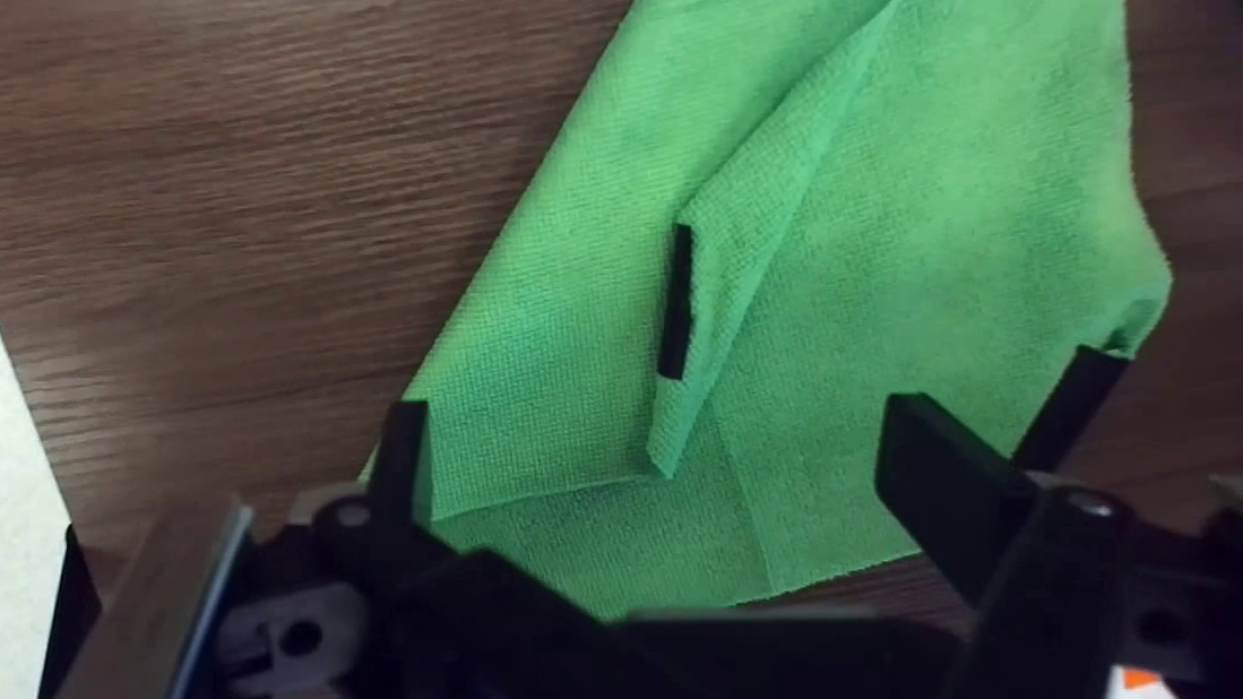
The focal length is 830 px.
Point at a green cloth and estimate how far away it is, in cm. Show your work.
Position in the image: (853, 105)
Edges: (461, 303), (1136, 200)
Apparent size = sqrt((1136 - 461)**2 + (303 - 200)**2) = 683 px
Physical size ~ 22.2 cm
Depth = focal length * physical size / apparent size = 830 * 22.2 / 683 = 27.0 cm
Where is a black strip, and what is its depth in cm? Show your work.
Position in the image: (678, 298)
Edges: (670, 377), (690, 228)
Apparent size = sqrt((690 - 670)**2 + (377 - 228)**2) = 150 px
Physical size ~ 5.1 cm
Depth = focal length * physical size / apparent size = 830 * 5.1 / 150 = 28.2 cm
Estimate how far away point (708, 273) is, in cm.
27.6
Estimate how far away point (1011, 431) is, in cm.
29.7
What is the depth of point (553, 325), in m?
0.282
